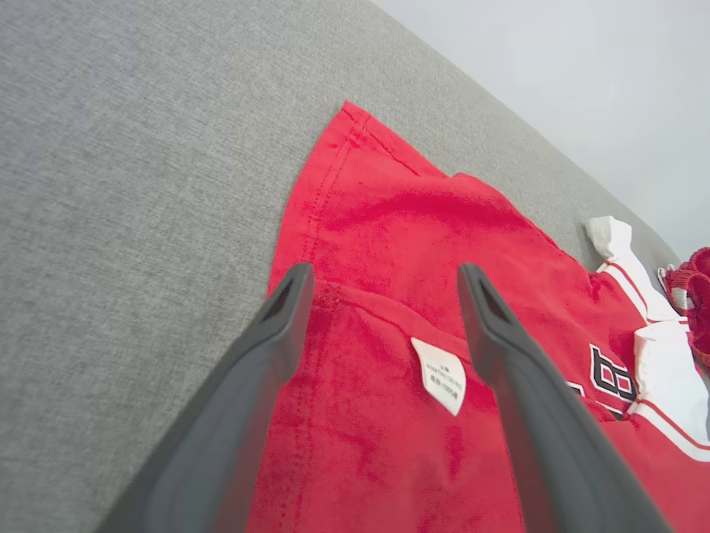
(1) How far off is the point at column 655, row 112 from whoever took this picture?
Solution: 52.2 centimetres
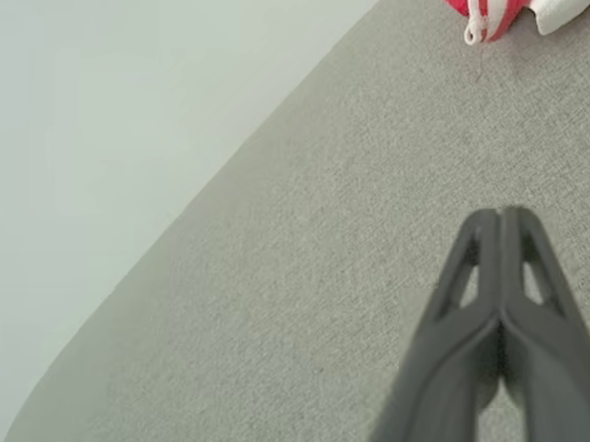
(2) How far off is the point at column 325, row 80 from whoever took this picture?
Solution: 42.0 centimetres
